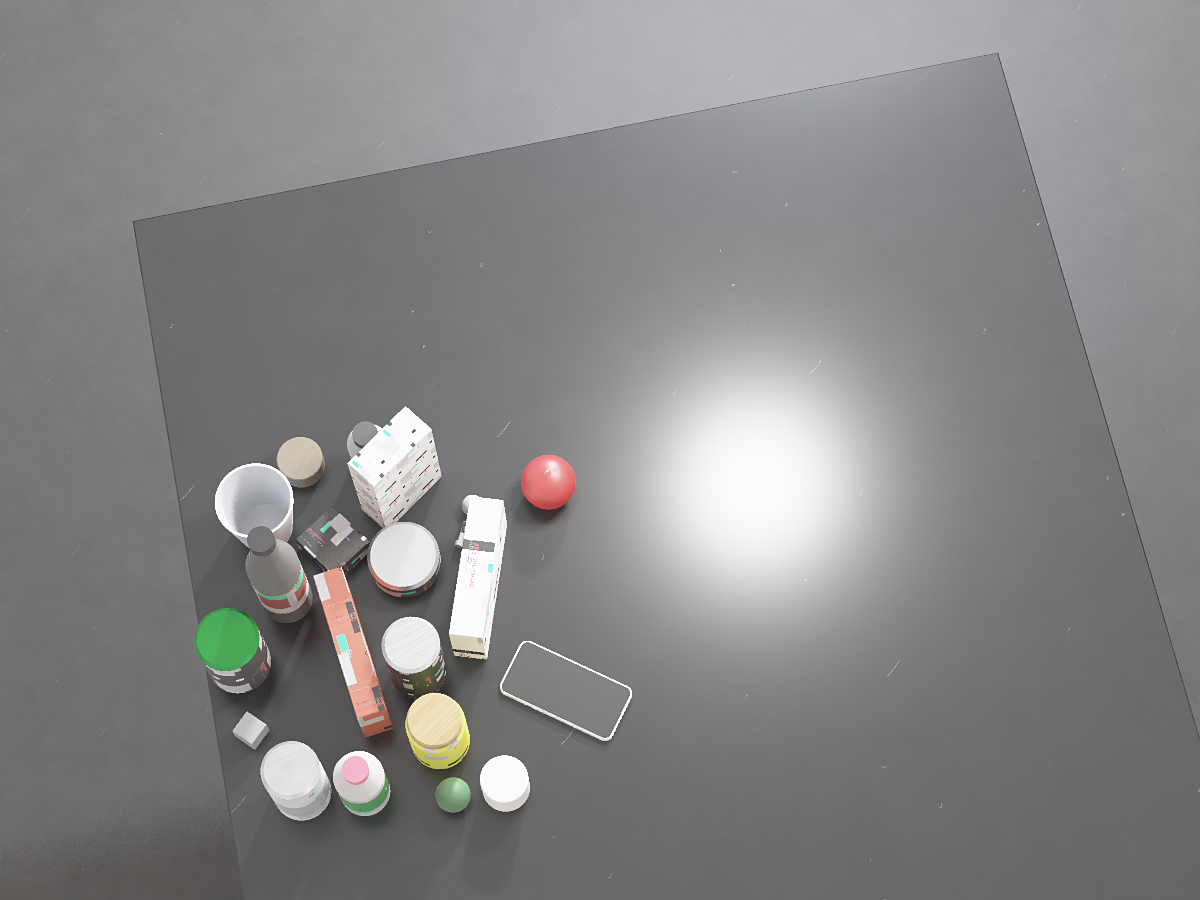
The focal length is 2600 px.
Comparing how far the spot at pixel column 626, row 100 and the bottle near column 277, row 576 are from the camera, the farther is the spot at pixel column 626, row 100.
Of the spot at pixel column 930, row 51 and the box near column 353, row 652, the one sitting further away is the spot at pixel column 930, row 51.
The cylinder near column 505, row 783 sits 2.9 m from the camera.
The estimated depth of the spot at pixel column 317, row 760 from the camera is 2.9 m.
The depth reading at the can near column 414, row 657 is 2.9 m.
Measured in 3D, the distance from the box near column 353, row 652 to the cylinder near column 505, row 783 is 0.2 m.
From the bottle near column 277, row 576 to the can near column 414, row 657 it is 0.2 m.
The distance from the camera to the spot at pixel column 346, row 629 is 3.0 m.
